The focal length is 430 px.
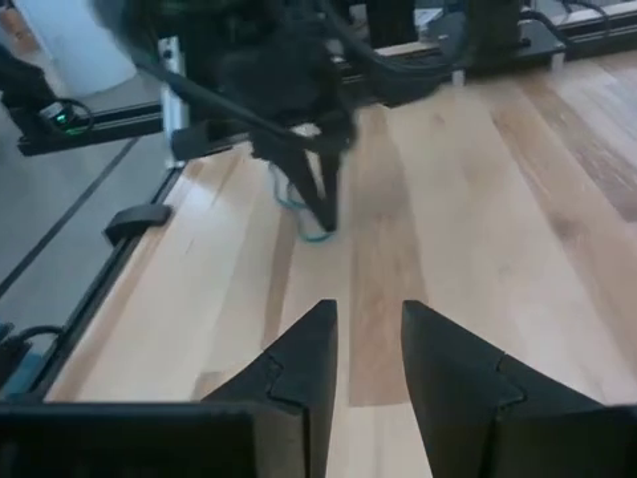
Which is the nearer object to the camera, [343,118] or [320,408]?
[320,408]

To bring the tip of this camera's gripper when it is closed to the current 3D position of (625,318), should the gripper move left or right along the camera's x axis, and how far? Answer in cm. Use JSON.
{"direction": "right", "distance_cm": 14.5}

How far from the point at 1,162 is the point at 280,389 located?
12.442 feet

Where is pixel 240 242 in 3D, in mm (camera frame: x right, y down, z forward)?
(-60, 3, 340)

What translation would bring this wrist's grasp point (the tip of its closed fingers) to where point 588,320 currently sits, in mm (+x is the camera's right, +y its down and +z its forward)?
(127, 23, 111)

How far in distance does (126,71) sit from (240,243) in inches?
150.15

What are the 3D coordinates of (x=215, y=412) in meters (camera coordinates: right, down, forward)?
(-0.008, 0.014, 0.036)

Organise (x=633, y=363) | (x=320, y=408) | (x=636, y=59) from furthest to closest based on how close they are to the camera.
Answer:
1. (x=636, y=59)
2. (x=633, y=363)
3. (x=320, y=408)

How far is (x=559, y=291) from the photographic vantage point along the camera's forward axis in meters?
0.238

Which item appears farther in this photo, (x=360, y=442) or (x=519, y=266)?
(x=519, y=266)

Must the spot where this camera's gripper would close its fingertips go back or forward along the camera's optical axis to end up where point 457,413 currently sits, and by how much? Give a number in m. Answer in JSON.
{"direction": "back", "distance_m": 0.037}

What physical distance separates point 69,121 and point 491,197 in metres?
0.559

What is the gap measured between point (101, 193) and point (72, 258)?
1.914 feet

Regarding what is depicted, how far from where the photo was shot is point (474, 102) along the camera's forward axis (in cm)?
44.5

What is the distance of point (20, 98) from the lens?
1.802ft

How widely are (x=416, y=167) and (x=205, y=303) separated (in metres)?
0.207

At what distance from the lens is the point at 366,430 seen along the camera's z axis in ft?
0.661

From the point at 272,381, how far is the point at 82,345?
27.3cm

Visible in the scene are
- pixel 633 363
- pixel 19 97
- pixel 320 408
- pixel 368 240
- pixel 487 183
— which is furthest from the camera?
pixel 19 97

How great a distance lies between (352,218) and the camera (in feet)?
1.097

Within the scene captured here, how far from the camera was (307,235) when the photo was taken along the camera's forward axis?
1.082 feet

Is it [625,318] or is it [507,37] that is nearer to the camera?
[625,318]

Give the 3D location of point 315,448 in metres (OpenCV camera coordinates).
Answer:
(0.000, 0.033, 0.068)

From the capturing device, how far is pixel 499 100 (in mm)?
437

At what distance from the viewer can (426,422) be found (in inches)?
3.39

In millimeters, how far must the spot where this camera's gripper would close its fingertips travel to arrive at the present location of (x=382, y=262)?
183

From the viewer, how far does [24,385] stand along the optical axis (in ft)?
0.868
